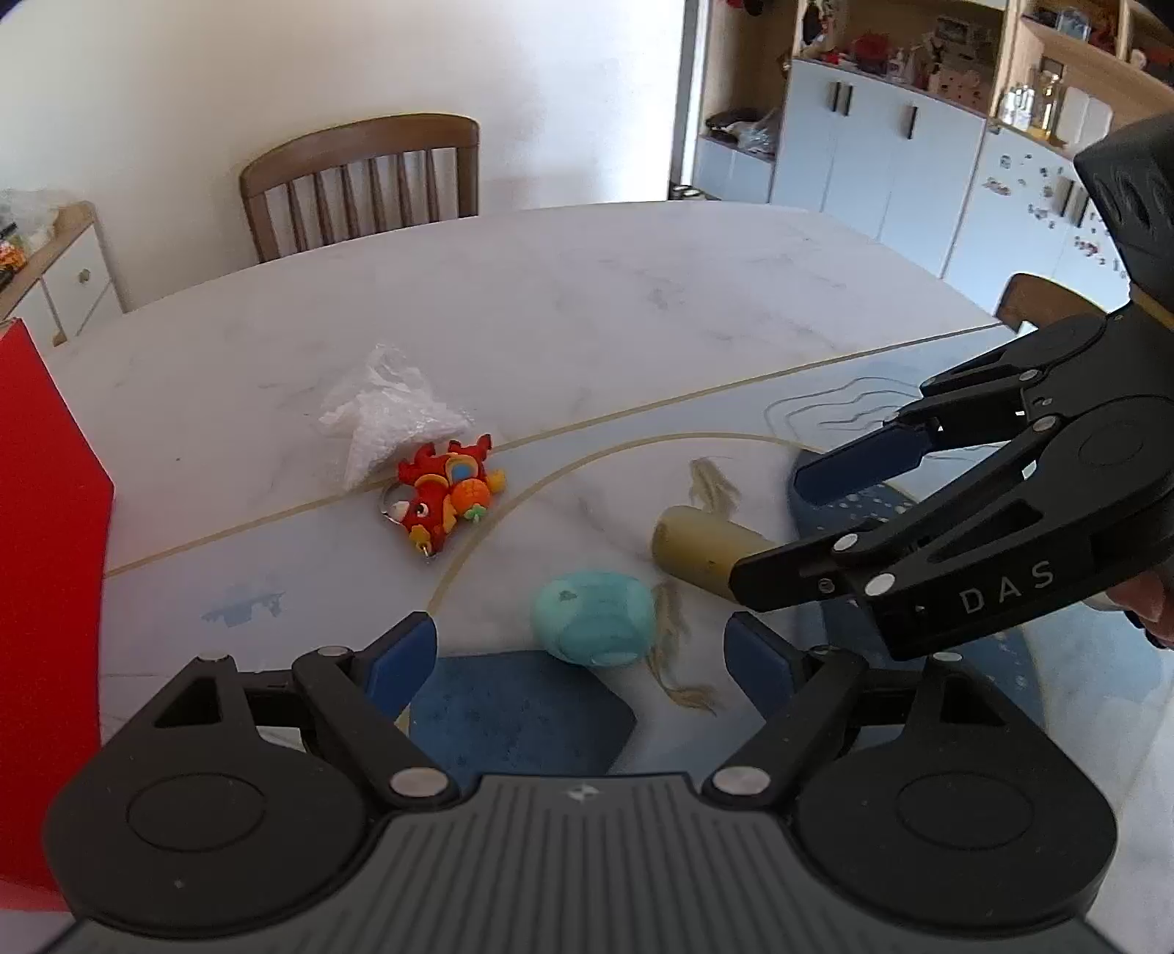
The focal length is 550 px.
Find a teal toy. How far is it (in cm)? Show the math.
Position in the image: (588, 617)
Edges: (532, 619), (654, 619)
Apparent span = 654 - 532 = 122 px
Actual span: about 3.7 cm
Distance from the camera = focal length * actual span / apparent span = 550 * 3.7 / 122 = 16.7 cm
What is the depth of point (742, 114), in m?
2.37
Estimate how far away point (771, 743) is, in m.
0.07
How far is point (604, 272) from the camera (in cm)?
36.3
